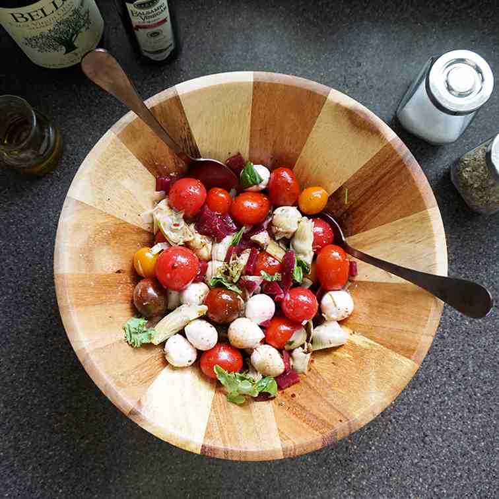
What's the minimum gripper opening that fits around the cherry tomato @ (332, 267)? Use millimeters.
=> 25 mm
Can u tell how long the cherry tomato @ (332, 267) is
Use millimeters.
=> 36 mm
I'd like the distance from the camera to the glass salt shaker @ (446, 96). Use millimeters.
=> 649 mm
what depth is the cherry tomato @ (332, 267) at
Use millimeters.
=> 614 mm
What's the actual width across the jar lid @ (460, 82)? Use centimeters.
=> 5.4 cm
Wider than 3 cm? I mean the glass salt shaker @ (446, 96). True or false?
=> true
